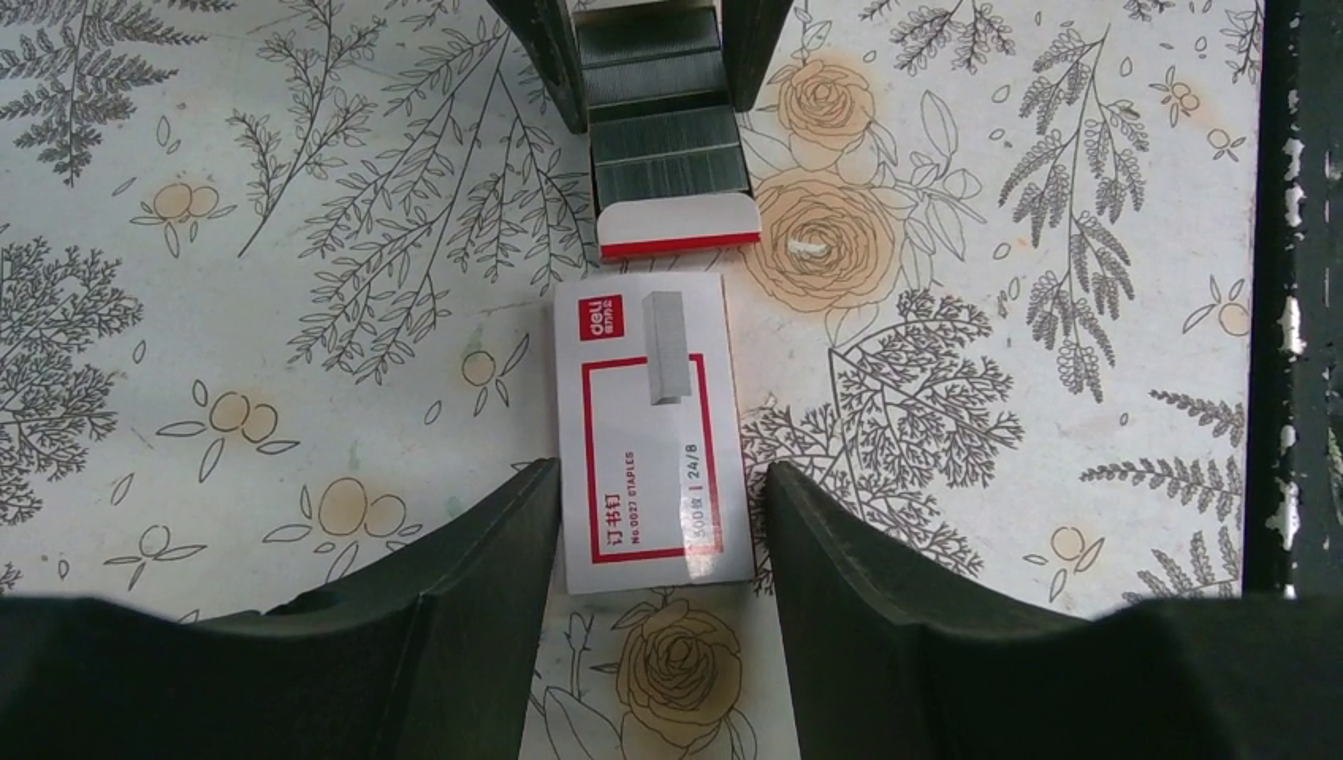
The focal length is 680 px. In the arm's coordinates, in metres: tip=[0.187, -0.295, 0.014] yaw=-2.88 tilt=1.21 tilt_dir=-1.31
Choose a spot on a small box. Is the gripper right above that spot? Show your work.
Small box: pixel (650, 442)
Spot straight below the gripper: (664, 472)
Offset right in the image ≈ -0.003 m
Offset up in the image ≈ 0.005 m
Image right, in the arm's axes = (cos(yaw), sin(yaw)) = (cos(-2.88), sin(-2.88)) = (-0.966, -0.259)
Image up, in the arm's axes = (-sin(yaw), cos(yaw)) = (0.259, -0.966)
Move = offset right × image right + offset up × image up = -0.003 × (-0.966, -0.259) + 0.005 × (0.259, -0.966) = (0.004, -0.004) m
New position = tip + move = (0.187, -0.295) + (0.004, -0.004) = (0.191, -0.299) m
Length of the move = √(0.004² + (-0.004)²) = 0.006 m
Lined up (within 0.02 m)? 0.006 < 0.02, so yes
